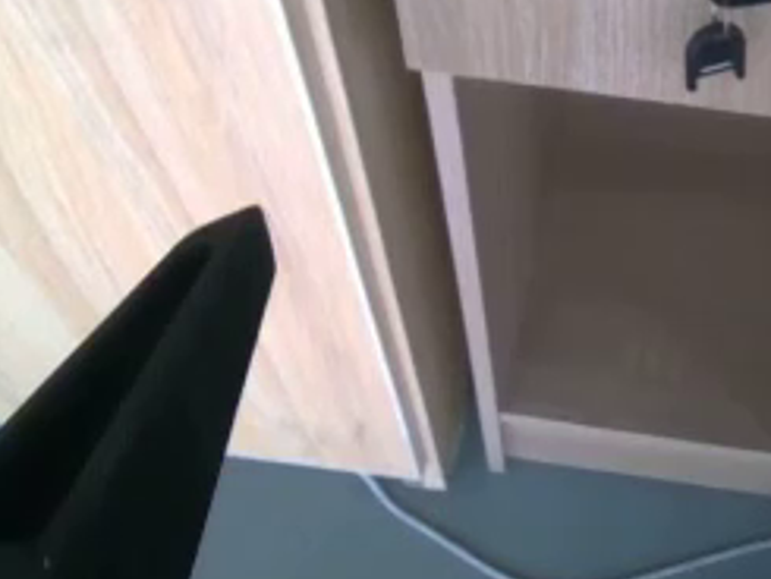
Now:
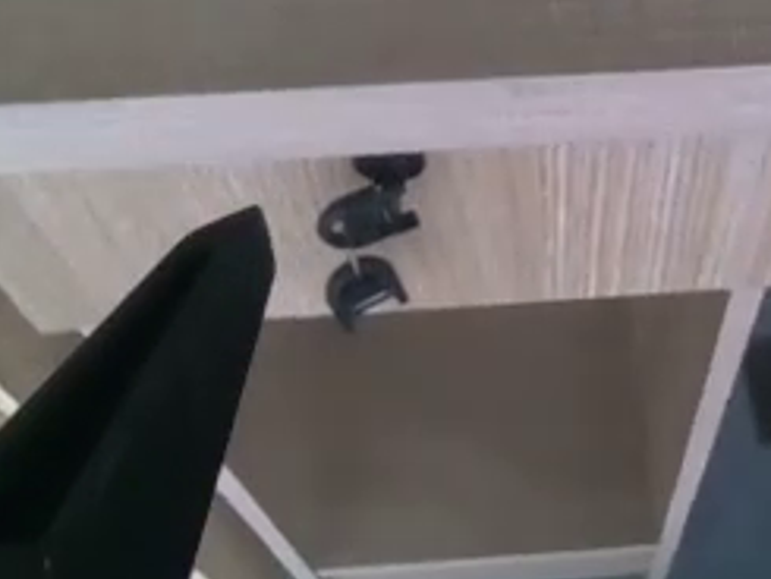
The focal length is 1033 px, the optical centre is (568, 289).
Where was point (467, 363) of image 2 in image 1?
[664, 263]
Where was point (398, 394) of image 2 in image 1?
[596, 277]
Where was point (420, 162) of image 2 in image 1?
out of view
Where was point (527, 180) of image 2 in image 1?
out of view
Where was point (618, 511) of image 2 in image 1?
out of view
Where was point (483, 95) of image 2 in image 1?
out of view
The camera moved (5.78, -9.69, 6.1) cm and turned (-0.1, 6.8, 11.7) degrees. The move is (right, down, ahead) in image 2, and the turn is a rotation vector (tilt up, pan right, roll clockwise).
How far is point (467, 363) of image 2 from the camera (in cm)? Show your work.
Same point in image 1: (664, 263)
Lens distortion: small
Corrected for the turn = (664, 263) rotated by (0.1, -6.8, -11.7) degrees = (535, 255)
Parallax in y = 255 - 363 = -108 px
Pixels from centre = 255 - 289 = -34 px
Depth = (focal length · move down - pixels from centre · move ahead) / parallax = (1033 · (-9.69) - (-34) · 6.1) / (-108) = (-10009.77 - (-207.4)) / (-108) = -9802.37 / (-108) = 90.8 cm
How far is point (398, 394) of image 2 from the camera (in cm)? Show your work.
Same point in image 1: (596, 277)
Lens distortion: small
Corrected for the turn = (596, 277) rotated by (0.1, -6.8, -11.7) degrees = (471, 282)
Parallax in y = 282 - 394 = -112 px
Pixels from centre = 282 - 289 = -7 px
Depth = (focal length · move down - pixels from centre · move ahead) / parallax = (1033 · (-9.69) - (-7) · 6.1) / (-112) = (-10009.77 - (-42.7)) / (-112) = -9967.07 / (-112) = 89.0 cm
